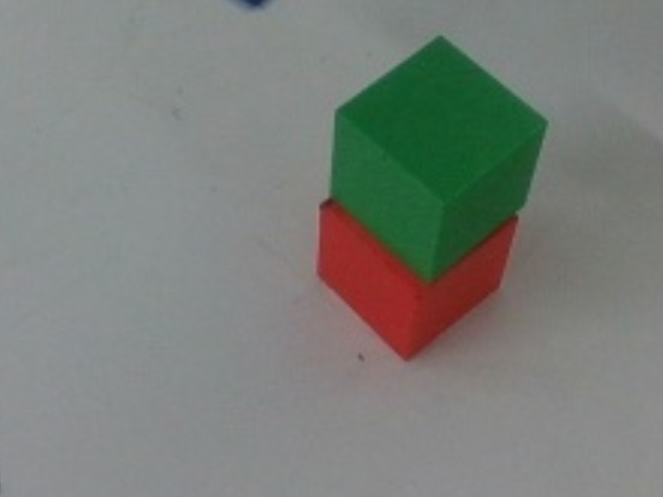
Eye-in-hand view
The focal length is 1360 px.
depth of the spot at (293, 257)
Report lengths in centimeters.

53.0cm

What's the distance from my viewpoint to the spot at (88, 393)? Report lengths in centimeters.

49.9cm

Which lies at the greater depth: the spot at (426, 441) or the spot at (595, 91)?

the spot at (595, 91)

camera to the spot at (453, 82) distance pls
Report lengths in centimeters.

44.1cm

